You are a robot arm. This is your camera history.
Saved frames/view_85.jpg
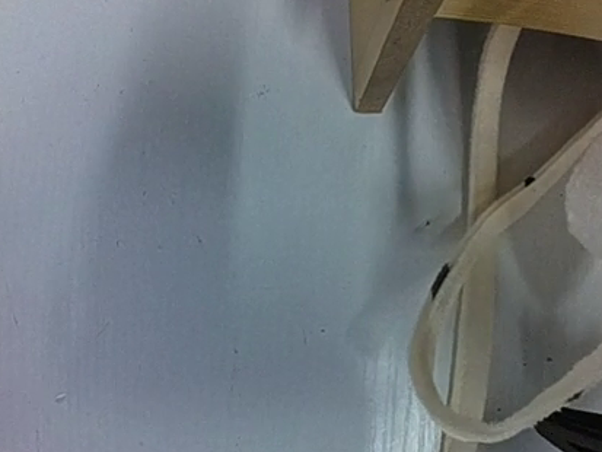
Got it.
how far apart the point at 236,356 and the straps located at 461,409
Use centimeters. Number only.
8
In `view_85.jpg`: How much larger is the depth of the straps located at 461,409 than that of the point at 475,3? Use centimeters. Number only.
4
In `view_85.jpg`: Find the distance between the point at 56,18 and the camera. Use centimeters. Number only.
17
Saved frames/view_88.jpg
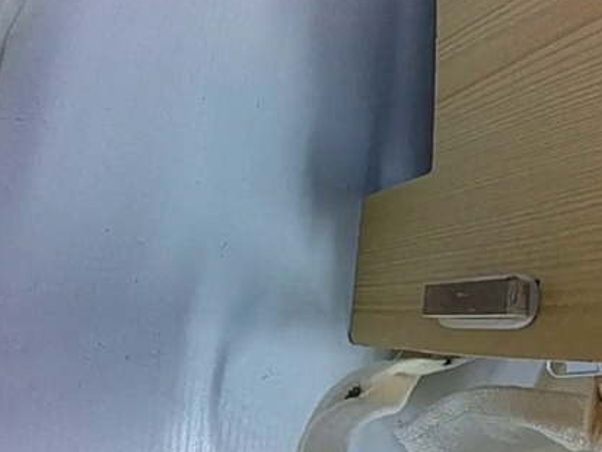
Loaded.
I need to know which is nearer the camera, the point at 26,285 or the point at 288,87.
point at 26,285
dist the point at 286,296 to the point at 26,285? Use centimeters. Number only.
10
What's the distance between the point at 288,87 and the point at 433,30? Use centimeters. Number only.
10
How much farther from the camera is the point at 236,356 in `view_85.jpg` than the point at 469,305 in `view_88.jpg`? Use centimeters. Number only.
3
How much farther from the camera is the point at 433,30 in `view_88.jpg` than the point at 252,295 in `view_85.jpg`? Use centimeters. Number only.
9
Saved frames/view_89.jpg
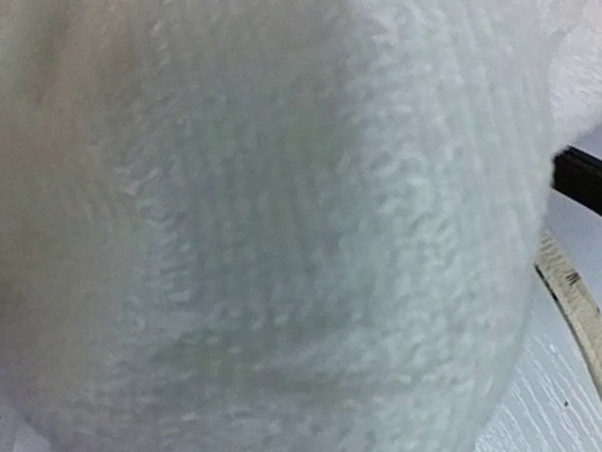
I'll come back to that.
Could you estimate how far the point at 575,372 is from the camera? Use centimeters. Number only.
15
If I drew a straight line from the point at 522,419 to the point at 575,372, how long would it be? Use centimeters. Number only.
3
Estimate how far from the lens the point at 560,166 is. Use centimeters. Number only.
13
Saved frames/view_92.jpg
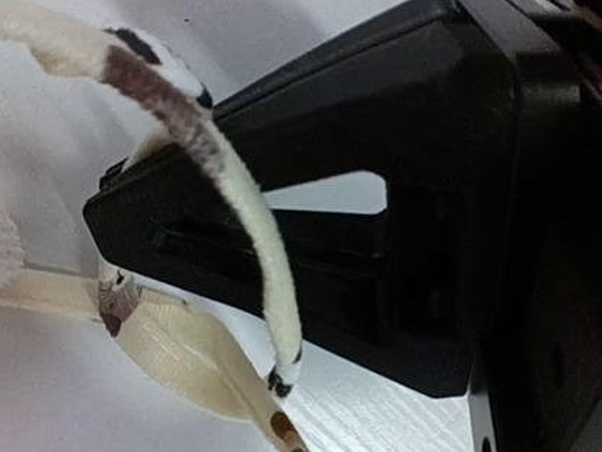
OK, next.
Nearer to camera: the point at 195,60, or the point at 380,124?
point at 380,124
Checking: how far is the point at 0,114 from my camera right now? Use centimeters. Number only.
14
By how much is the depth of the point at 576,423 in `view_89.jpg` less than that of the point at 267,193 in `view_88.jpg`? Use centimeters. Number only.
4
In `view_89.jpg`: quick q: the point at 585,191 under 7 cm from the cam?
Nope.
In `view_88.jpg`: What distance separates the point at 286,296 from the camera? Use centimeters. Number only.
19
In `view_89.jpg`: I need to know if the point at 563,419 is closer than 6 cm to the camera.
Nope.
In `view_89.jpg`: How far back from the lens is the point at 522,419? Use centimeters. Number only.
15
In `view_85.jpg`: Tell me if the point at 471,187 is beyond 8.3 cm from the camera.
Yep.
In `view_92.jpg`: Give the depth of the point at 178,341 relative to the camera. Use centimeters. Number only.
13
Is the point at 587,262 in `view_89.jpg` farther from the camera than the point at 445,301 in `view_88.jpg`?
Yep.
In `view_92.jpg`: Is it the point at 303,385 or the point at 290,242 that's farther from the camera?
point at 303,385
